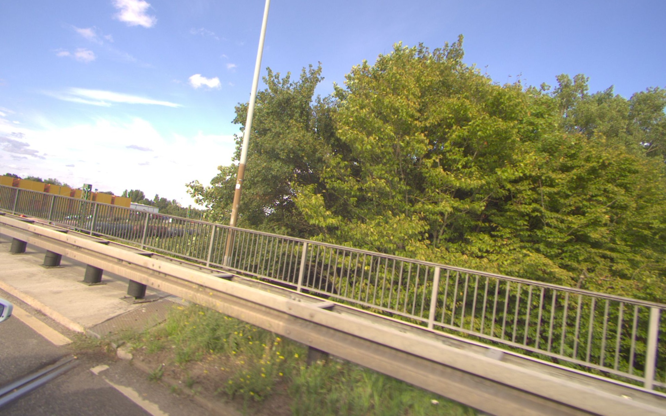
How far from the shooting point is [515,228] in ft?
32.8

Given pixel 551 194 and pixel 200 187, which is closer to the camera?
pixel 551 194

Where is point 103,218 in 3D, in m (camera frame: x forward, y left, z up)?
(9.87, 6.67, -0.05)

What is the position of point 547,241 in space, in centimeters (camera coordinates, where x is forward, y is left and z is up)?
(943, -588, -64)

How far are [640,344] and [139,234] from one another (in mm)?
12747

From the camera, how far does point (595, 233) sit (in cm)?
846

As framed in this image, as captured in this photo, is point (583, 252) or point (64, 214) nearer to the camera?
point (583, 252)

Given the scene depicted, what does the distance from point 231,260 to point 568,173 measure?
32.5 feet

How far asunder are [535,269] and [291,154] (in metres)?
6.54

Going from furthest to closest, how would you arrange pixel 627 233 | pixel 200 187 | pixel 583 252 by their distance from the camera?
pixel 200 187 > pixel 627 233 > pixel 583 252

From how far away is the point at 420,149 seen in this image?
24.6ft

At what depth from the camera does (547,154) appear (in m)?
9.30

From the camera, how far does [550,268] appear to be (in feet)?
25.2

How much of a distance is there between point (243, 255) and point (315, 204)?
229 centimetres

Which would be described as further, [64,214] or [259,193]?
[64,214]

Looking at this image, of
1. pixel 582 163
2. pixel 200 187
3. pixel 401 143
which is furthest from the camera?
pixel 200 187

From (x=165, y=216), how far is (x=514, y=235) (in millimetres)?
9633

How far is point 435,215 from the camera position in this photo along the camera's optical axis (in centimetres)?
855

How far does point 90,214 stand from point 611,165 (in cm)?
1415

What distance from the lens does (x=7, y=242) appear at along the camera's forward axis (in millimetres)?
7230

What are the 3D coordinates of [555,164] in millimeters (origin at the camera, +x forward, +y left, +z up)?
(9428, -6075, 1411)

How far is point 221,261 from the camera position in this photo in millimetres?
8265

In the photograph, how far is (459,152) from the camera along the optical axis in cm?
918
